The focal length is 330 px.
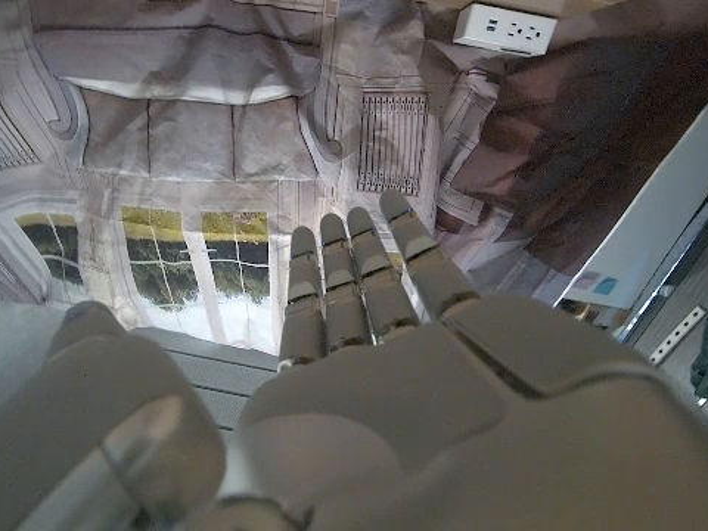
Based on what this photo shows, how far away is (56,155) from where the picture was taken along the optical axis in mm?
702

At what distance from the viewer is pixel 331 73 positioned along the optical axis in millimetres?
651

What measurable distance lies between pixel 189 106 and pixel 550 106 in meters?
0.71

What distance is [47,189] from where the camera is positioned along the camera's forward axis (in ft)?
2.40

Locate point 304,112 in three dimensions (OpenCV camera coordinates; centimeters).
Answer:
(-10.4, -28.5, 66.8)

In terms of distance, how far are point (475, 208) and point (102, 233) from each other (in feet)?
2.85

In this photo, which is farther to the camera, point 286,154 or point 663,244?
point 663,244

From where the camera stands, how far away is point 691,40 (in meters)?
0.58

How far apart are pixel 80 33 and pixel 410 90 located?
0.63m

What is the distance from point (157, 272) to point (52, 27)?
1.548 ft

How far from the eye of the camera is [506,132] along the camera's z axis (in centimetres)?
70.8

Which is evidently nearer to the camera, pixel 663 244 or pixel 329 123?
pixel 329 123

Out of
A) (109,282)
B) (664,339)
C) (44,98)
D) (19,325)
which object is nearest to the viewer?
(44,98)

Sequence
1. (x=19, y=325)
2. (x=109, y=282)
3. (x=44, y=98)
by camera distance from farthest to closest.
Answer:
(x=19, y=325) > (x=109, y=282) > (x=44, y=98)

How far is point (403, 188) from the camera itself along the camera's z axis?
0.69m

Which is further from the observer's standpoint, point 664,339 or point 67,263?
point 664,339

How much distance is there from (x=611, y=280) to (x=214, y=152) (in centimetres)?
169.2

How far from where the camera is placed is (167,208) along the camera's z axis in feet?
2.23

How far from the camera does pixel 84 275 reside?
2.560ft

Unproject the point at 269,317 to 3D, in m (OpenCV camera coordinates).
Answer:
(-0.232, 0.130, 0.858)

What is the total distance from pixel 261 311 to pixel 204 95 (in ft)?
1.59

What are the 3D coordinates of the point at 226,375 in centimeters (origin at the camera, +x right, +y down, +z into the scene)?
(-68.3, 53.7, 166.3)

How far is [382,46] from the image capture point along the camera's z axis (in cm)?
64.2
